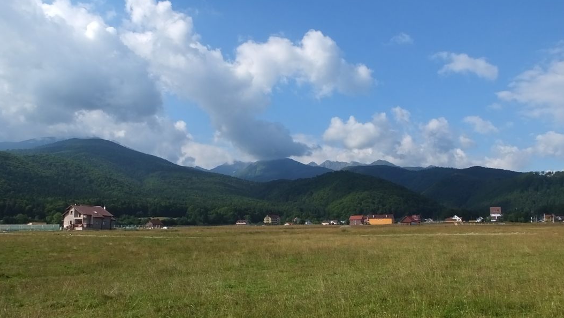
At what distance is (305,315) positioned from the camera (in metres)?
8.86

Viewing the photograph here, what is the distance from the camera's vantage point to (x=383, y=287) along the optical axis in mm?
12331

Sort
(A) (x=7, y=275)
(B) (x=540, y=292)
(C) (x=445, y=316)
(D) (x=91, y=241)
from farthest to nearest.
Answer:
1. (D) (x=91, y=241)
2. (A) (x=7, y=275)
3. (B) (x=540, y=292)
4. (C) (x=445, y=316)

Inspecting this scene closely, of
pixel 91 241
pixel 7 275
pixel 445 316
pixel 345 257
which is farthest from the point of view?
pixel 91 241

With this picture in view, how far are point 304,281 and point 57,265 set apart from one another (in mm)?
15285

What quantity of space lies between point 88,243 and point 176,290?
30.1 metres

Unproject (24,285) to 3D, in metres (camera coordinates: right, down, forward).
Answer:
(-9.95, 4.89, 15.36)

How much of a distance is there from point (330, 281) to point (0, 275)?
15.1m

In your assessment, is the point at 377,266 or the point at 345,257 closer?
the point at 377,266

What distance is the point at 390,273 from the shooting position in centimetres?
1568

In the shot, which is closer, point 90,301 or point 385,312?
point 385,312

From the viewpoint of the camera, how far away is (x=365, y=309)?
9554 mm

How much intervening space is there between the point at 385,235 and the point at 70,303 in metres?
44.6

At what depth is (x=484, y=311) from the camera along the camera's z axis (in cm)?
932

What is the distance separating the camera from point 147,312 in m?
9.73

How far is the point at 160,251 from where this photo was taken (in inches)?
1181

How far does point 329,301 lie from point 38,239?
1852 inches

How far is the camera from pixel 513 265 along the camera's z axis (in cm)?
1822

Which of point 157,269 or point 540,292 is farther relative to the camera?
point 157,269

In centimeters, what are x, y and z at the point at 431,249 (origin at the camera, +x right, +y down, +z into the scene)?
(971, 593, 2637)

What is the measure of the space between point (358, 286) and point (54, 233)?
7167cm

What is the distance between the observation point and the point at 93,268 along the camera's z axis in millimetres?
20863

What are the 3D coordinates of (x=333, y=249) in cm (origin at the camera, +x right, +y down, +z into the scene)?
(365, 645, 2855)
